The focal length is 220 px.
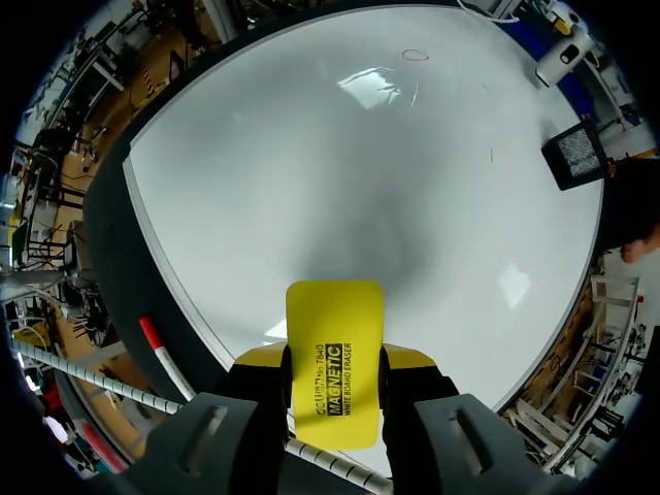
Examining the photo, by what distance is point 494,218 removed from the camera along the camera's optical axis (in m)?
0.17

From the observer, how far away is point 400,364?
0.256 feet

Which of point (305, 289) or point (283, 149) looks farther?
point (283, 149)

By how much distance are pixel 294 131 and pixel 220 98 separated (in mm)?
111

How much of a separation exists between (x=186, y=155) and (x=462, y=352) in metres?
0.34

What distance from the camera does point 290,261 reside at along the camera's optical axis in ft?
0.55

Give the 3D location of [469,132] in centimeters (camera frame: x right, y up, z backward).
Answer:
(14.6, 13.0, -17.6)

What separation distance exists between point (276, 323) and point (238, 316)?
3.4cm

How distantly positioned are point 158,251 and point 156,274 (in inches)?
1.00

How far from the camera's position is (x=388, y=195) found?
0.564 ft

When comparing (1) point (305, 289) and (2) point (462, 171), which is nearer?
(1) point (305, 289)

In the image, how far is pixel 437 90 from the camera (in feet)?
0.58

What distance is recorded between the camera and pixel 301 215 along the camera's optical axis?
17.0cm

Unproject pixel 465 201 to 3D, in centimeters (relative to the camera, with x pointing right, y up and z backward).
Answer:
(12.2, 4.8, -17.4)

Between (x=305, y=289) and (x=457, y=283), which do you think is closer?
(x=305, y=289)

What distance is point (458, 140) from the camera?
17.5 cm

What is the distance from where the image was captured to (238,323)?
0.17 meters
